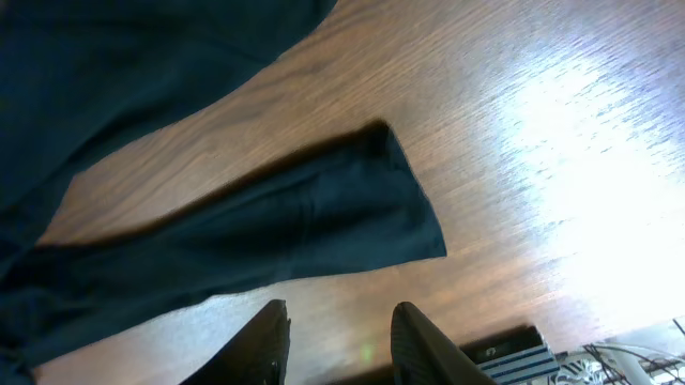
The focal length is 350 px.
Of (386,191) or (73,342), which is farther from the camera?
(73,342)

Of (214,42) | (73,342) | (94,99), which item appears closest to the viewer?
(214,42)

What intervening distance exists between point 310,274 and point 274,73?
6.66 inches

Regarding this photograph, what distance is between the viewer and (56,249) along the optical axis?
30.4cm

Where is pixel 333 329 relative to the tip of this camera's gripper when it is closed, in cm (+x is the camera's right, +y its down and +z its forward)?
(-0.6, 10.7, 26.0)

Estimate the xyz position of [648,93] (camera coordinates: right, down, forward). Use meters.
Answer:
(0.190, -0.060, 0.211)

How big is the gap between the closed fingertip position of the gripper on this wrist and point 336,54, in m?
0.159

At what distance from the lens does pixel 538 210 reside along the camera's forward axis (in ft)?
0.863

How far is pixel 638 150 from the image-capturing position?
0.233 m

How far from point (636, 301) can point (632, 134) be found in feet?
0.608

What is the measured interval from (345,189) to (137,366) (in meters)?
0.358

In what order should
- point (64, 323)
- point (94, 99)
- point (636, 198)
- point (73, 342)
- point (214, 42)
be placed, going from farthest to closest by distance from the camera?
1. point (73, 342)
2. point (64, 323)
3. point (636, 198)
4. point (94, 99)
5. point (214, 42)

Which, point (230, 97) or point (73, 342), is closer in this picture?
point (230, 97)

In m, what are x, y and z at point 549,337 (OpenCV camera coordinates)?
(0.215, 0.149, 0.351)

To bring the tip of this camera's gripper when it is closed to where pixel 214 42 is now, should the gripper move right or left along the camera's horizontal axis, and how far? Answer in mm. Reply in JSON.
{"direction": "left", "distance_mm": 73}

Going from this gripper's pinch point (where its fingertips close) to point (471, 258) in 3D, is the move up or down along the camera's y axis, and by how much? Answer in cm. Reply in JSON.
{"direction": "down", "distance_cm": 2.2}

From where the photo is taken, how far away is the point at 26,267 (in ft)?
1.028

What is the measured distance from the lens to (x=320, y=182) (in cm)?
25.3

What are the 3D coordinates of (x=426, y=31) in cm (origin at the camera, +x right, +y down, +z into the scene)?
(4.9, -9.0, 19.6)

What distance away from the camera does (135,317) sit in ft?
1.146

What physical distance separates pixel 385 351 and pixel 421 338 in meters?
0.339

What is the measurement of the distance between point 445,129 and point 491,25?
0.065m

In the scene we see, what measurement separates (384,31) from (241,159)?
12.7cm

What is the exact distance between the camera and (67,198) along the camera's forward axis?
0.890ft

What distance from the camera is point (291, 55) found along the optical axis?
205mm

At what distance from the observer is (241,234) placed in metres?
0.284
